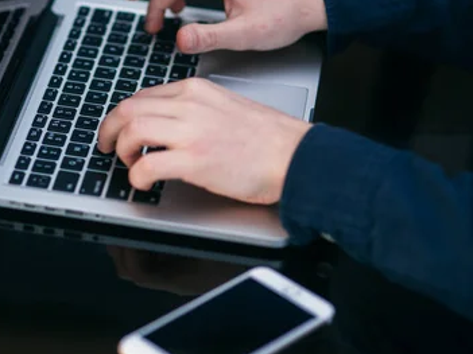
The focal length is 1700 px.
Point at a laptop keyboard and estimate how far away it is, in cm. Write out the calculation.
Pixel: (93, 96)
Edge pixels: (54, 190), (139, 16)
Size in the image = √((139 - 54)² + (190 - 16)²) = 194 px
Real size ≈ 15.1 cm
Distance from the camera = focal length × real size / size in the image = 1700 × 15.1 / 194 = 132.3 cm
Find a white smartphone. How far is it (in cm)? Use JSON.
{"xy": [224, 331], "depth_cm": 109.4}
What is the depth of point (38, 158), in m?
1.24
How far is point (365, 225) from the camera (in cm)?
112.8
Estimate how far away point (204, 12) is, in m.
1.43
